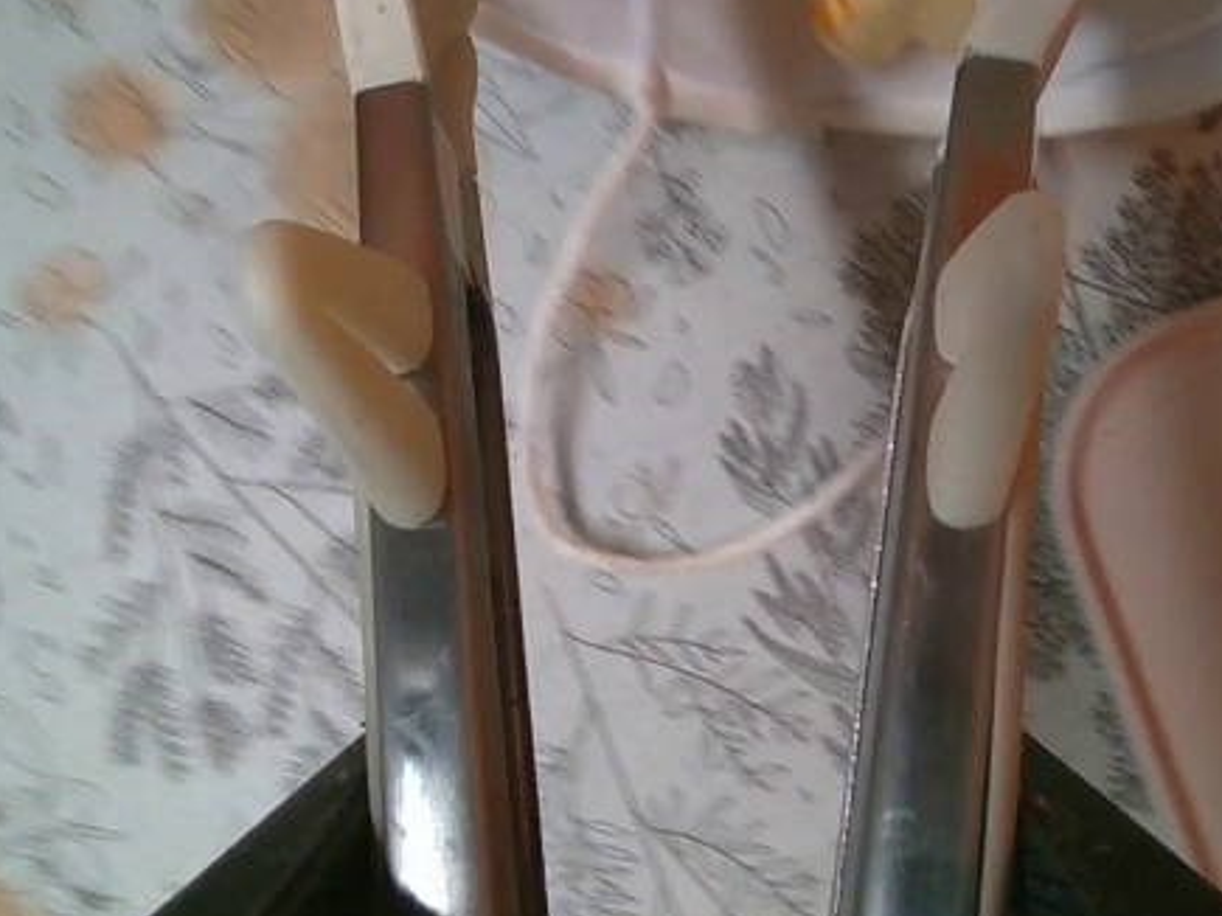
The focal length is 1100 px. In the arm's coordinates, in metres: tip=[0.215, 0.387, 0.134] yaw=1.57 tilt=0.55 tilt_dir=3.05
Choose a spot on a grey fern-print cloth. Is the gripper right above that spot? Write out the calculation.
Grey fern-print cloth: at (54, 549)
Spot straight below the gripper: (644, 619)
Error right in the image ≈ -0.117 m
Error up in the image ≈ 0.015 m
Image right, in the arm's axes = (cos(yaw), sin(yaw)) = (cos(1.57), sin(1.57)) = (0.001, 1.000)
Image up, in the arm's axes = (-sin(yaw), cos(yaw)) = (-1.000, 0.001)
Move = error right × image right + error up × image up = -0.117 × (0.001, 1.000) + 0.015 × (-1.000, 0.001) = (-0.015, -0.117) m
Goal = tip + move = (0.215, 0.387) + (-0.015, -0.117) = (0.200, 0.270) m
Length of the move = √((-0.015)² + (-0.117)²) = 0.118 m
Lined up (within 0.02 m)? 0.118 ≥ 0.02, so no
